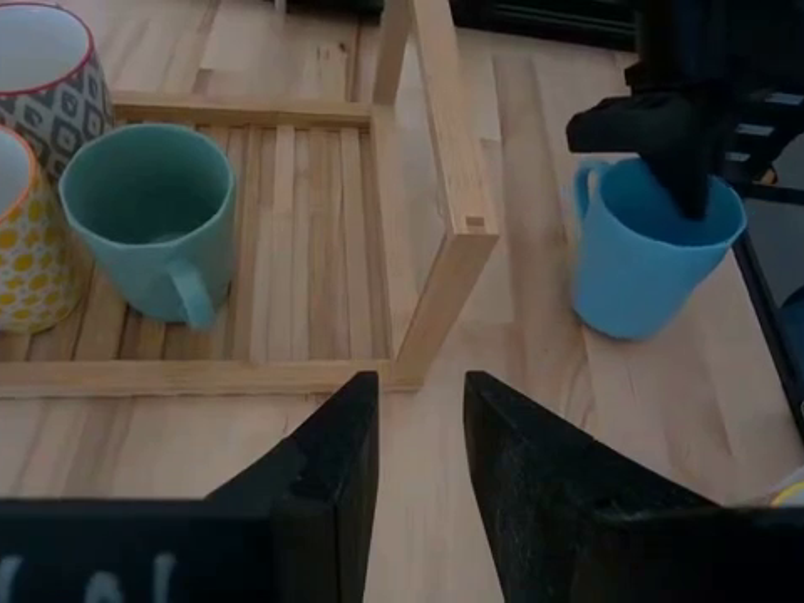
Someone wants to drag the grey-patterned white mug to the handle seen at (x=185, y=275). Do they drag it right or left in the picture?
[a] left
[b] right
b

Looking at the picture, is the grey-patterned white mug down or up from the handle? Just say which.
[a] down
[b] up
b

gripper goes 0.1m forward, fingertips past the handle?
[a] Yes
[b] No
b

